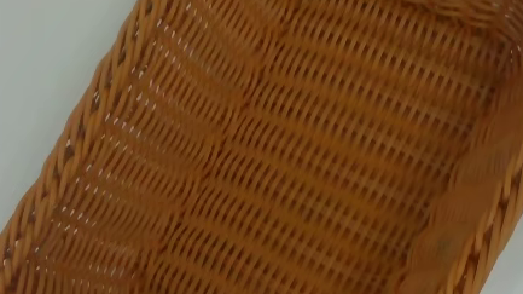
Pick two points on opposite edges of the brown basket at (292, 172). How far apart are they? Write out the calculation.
Actual span ≈ 20.4 cm
Edge pixels: (112, 50), (489, 268)
Span in pixels = √((489 - 112)² + (268 - 50)²) = 435 px
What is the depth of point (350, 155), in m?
0.400
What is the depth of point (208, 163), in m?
0.418
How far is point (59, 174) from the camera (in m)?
0.350
